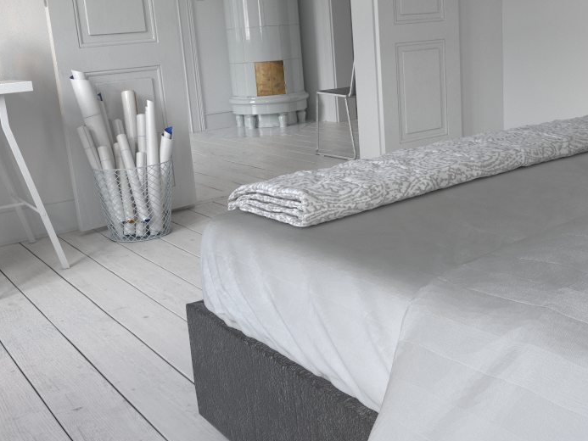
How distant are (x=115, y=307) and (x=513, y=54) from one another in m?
3.57

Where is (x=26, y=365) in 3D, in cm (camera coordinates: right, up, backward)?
(-78, -43, -224)

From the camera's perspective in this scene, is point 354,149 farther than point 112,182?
Yes

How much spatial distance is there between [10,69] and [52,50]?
8.9 inches

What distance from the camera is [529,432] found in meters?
0.81

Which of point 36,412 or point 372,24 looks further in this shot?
point 372,24

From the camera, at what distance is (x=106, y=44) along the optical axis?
3.63 metres

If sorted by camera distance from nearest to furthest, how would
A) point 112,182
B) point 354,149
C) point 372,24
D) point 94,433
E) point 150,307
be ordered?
point 94,433
point 150,307
point 112,182
point 372,24
point 354,149

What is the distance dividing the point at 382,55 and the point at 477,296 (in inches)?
148

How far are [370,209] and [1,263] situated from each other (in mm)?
2359

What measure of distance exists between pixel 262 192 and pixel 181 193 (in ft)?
8.26

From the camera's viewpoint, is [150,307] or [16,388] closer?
[16,388]

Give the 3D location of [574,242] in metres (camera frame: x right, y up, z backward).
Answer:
(0.40, -0.03, -1.06)

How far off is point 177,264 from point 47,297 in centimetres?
53

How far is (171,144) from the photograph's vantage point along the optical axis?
3.58 metres

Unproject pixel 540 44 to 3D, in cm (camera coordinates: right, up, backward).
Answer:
(164, 117, -492)

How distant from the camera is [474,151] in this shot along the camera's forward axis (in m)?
1.66

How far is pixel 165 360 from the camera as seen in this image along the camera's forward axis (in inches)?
86.5

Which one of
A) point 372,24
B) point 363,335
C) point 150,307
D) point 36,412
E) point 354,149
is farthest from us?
point 354,149

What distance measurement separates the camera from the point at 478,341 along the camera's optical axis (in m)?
0.93

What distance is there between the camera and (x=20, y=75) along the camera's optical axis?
3.56m

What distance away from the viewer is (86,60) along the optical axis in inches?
141

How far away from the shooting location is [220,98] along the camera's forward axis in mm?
7459
